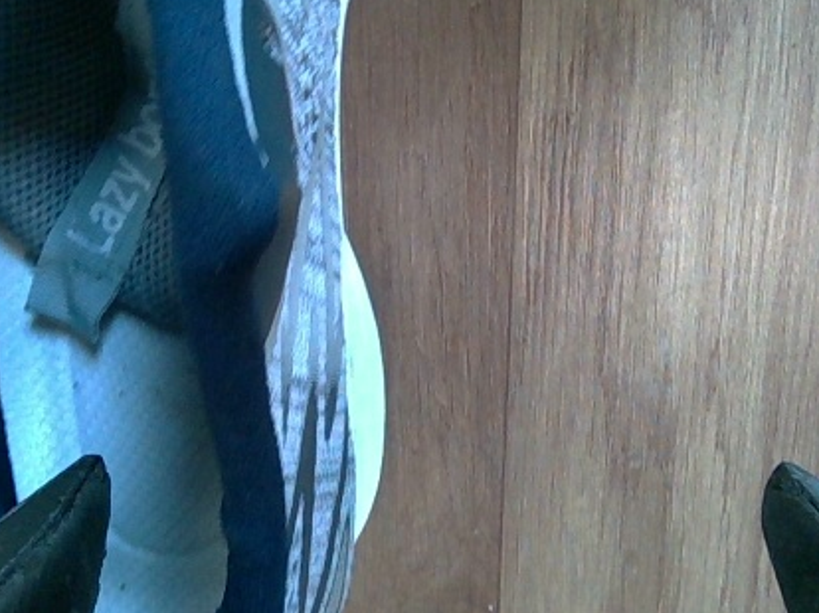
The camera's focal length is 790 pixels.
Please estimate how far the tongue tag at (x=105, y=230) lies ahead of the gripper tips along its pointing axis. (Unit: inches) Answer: 2.0 inches
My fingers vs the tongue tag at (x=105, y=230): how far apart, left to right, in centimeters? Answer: left by 5.5 centimeters
